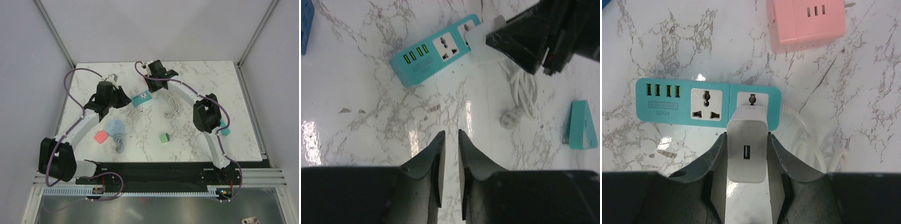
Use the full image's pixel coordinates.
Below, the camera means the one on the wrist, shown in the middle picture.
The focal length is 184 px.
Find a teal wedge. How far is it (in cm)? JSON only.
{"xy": [581, 126], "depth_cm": 45.3}
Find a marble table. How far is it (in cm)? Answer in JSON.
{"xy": [371, 121], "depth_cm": 25.2}
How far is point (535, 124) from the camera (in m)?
0.424
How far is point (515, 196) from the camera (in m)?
0.031
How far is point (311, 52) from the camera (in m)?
0.216
